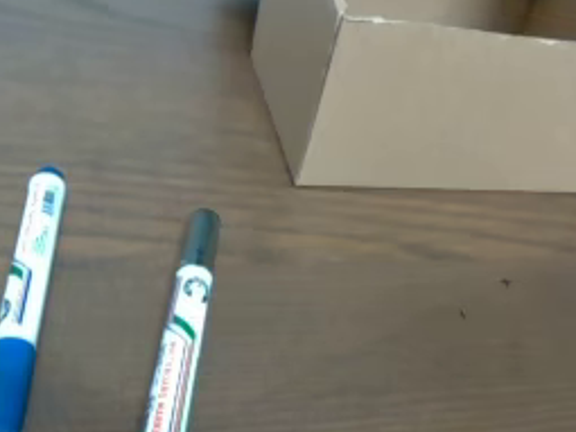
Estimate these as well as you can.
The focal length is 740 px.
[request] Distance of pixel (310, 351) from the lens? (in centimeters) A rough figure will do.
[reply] 31 cm
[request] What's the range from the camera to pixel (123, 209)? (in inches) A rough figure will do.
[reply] 14 in
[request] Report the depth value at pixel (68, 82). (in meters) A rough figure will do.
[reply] 0.42 m
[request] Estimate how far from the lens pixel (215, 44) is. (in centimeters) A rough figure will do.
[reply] 49 cm
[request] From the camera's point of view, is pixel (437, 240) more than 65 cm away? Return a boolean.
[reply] false
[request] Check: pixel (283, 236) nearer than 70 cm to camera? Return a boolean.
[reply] true
